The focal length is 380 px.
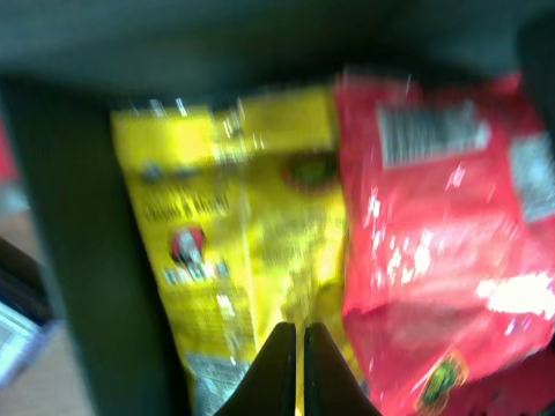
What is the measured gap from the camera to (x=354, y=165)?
0.433 feet

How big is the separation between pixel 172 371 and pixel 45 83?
0.408 ft

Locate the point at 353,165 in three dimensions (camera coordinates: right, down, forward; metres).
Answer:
(0.027, -0.015, 0.132)

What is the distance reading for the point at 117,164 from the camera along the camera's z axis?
0.523ft

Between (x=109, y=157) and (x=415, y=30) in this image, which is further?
(x=109, y=157)

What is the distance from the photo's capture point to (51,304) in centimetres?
18.3

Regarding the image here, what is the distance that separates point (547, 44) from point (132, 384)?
20.4cm

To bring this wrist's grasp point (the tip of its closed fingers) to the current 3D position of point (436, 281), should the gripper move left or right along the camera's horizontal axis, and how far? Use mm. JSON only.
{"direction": "right", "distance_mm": 57}

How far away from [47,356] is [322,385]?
0.187 meters

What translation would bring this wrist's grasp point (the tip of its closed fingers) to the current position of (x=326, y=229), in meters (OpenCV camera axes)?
(0.015, -0.026, 0.048)

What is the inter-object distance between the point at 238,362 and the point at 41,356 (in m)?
0.114

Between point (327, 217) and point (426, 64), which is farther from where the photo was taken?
point (426, 64)

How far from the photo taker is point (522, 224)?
135mm

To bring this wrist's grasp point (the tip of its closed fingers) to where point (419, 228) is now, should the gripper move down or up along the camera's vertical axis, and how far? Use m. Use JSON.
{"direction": "up", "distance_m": 0.027}

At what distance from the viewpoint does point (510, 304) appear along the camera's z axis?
0.475ft

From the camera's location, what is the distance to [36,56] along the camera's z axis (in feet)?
0.350

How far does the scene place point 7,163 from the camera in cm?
12.4

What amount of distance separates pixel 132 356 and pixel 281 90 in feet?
0.389

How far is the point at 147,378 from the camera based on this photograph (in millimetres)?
148

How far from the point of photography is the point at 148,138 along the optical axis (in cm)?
16.2

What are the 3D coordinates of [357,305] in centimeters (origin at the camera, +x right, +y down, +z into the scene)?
(3.1, 3.8, 14.5)

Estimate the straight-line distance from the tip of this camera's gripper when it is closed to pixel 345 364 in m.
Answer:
0.027

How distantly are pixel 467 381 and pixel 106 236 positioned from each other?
0.161 meters

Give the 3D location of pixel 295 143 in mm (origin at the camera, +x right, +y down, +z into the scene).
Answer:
(7, -26, 151)

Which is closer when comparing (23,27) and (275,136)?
(23,27)

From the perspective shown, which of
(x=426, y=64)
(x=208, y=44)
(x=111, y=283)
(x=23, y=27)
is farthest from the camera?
(x=426, y=64)

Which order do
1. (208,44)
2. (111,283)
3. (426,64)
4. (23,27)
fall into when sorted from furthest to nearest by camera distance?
(426,64) → (111,283) → (208,44) → (23,27)
